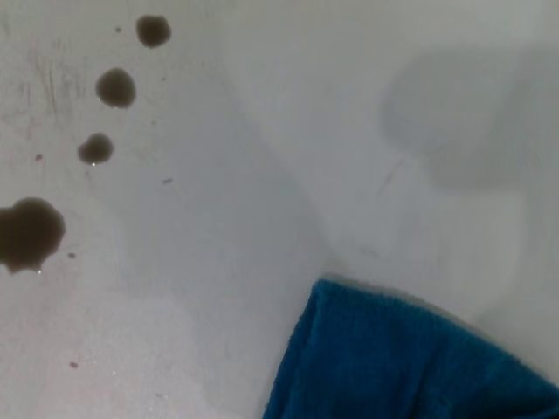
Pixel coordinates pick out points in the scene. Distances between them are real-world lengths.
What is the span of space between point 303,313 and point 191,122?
0.082 meters

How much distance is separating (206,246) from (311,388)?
0.063 meters

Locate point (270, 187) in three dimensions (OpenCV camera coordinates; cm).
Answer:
(-0.6, -0.9, 19.8)

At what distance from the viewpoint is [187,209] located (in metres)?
0.195

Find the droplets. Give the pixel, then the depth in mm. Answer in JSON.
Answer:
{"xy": [114, 88], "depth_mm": 198}

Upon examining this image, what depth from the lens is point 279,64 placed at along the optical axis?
0.202 metres

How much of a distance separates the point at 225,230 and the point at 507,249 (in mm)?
106

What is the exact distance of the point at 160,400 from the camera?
0.189 m

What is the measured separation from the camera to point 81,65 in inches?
7.78

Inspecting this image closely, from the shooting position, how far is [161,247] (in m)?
0.194

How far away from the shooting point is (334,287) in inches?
7.63

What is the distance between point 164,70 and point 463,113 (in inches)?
4.52

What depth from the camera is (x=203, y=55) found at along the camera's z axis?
201 millimetres

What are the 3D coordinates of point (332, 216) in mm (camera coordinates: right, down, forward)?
(18, 2, 198)

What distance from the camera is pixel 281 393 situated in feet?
0.622
